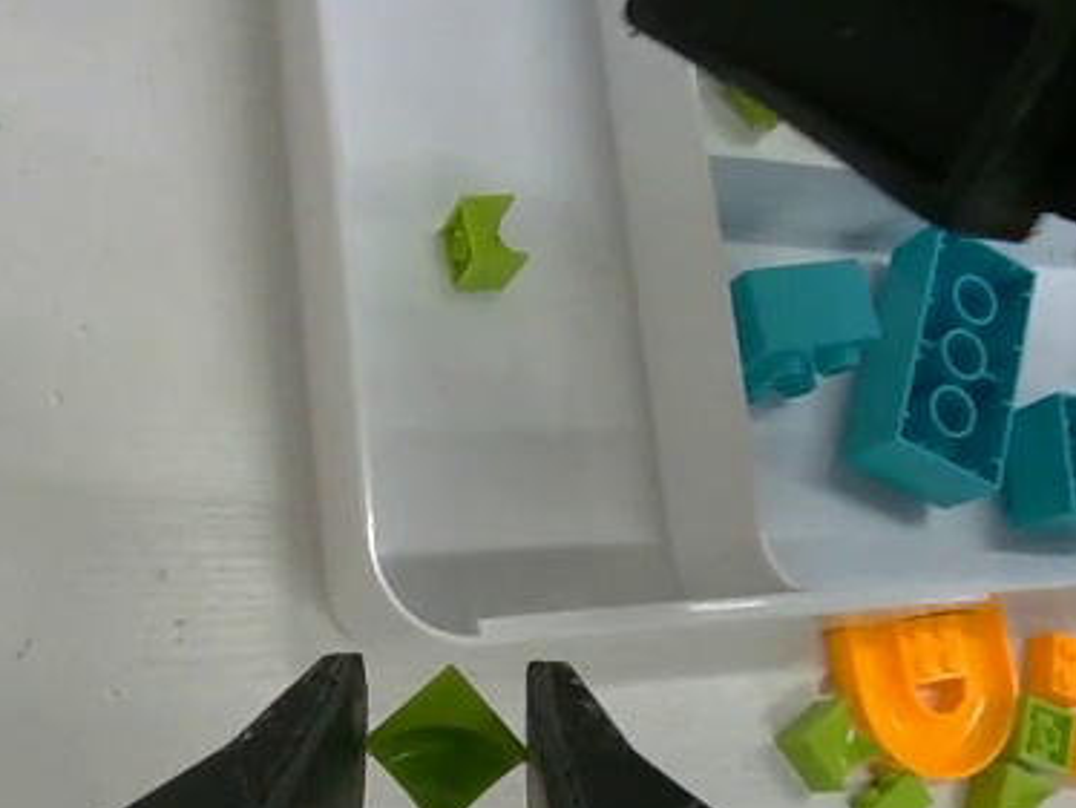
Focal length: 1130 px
<question>Which side of the photo is the small green brick near (824, 746) on, right or left?
a. right
b. left</question>
<answer>a. right</answer>
<question>To move the small green brick near (824, 746) farther from the frame's centre, would a left or right pan of the camera help?
a. left
b. right</question>
<answer>a. left</answer>
